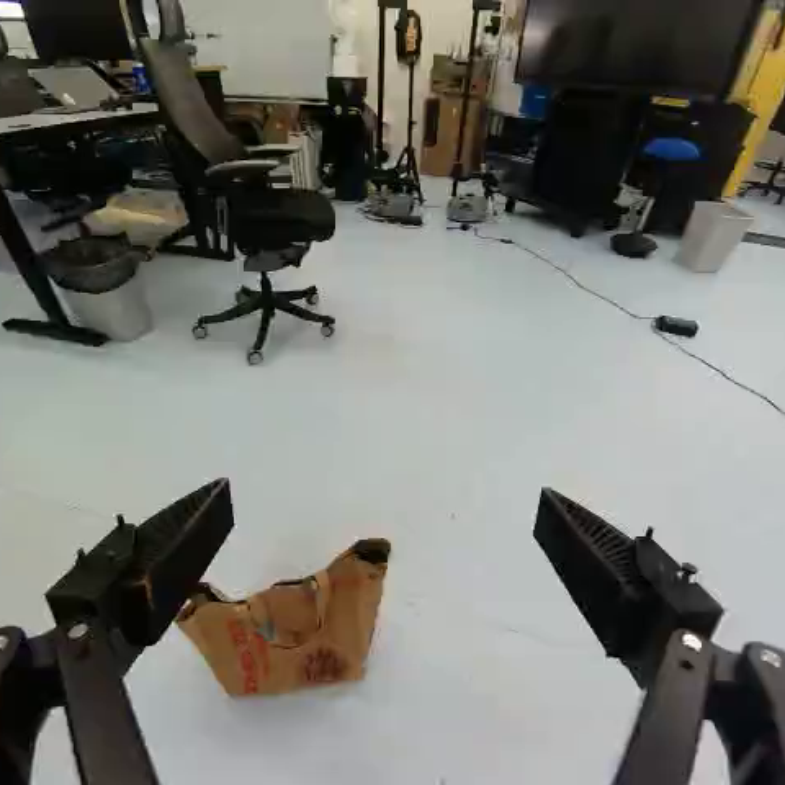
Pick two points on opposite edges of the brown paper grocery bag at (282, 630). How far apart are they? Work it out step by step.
True size ≈ 33.2 cm
Opposite edges: (202, 652), (379, 604)
Size in the image = sqrt((379 - 202)^2 + (652 - 604)^2) = 183 px
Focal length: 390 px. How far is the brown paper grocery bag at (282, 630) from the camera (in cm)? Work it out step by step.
Distance = focal length * true size / size in the image = 390 * 33.2 / 183 = 70.8 cm
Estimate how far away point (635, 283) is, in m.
2.486
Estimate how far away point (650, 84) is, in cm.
245.0
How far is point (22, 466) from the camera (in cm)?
130.9
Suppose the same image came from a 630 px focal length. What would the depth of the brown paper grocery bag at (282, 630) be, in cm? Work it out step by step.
Distance = focal length * true size / size in the image = 630 * 33.2 / 183 = 114.3 cm
